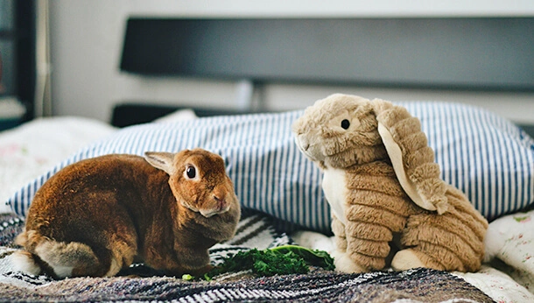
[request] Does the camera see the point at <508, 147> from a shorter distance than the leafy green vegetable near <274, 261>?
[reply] No.
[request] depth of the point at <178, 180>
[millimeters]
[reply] Approx. 965 millimeters.
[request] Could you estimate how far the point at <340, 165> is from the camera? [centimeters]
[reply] Approx. 104.0 centimeters.
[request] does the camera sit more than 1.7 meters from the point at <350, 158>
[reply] No.
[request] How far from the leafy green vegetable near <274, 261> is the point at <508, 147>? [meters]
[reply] Approx. 0.466 meters.
